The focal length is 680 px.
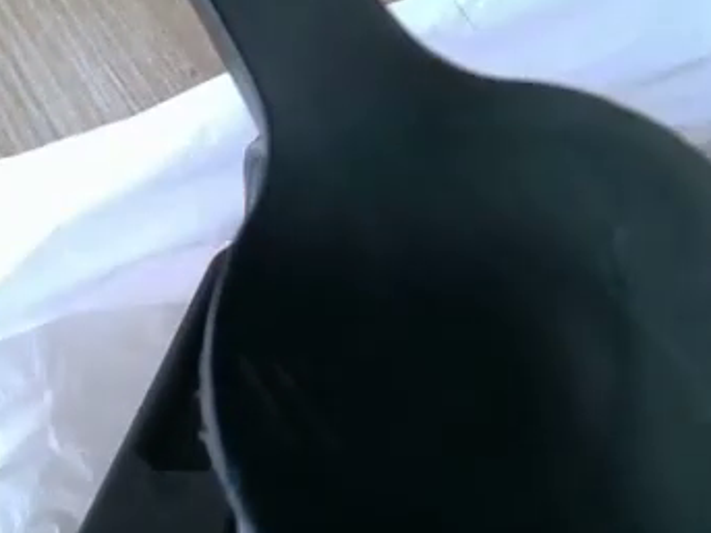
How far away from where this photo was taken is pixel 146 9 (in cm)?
27.4

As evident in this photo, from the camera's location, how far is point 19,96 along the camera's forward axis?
0.244 meters

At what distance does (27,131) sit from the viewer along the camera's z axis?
23.8 cm

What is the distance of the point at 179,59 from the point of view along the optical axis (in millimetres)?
264

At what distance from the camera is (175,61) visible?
0.263 m

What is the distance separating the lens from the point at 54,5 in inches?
10.55

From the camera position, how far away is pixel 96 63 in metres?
0.257

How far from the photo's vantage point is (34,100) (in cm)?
24.4

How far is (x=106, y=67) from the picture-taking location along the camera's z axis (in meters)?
0.257
